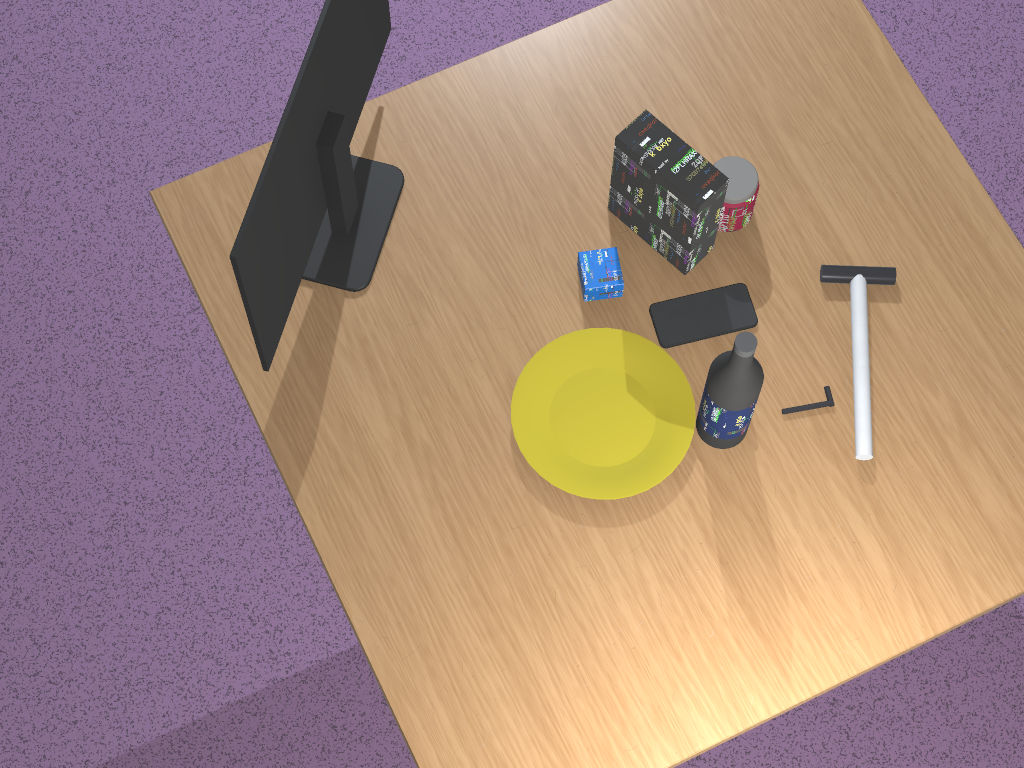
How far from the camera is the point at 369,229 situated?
9.516ft

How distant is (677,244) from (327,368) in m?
0.548

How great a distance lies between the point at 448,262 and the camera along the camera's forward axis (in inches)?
113.83

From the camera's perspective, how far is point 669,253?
9.412 feet

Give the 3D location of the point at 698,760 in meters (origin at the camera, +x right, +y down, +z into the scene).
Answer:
(0.326, 0.658, 3.342)

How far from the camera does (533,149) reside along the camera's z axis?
9.731ft

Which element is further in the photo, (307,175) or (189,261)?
(189,261)

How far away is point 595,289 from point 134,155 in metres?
1.337

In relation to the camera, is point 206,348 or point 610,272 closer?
point 610,272

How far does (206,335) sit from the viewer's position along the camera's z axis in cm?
364.7

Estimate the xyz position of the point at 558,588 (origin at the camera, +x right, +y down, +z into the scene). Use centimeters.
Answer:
(6.6, 28.8, 269.7)

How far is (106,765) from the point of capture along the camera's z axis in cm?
333.4

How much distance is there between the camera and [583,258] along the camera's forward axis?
2845 mm

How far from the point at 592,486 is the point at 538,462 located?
0.085 m

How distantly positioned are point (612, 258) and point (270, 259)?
54.8cm

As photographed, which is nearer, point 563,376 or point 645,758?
point 645,758

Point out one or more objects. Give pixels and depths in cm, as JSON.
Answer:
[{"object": "box", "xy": [666, 192], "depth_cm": 272.5}, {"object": "jar", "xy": [738, 192], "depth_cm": 282.2}]

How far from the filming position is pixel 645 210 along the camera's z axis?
2.824 m
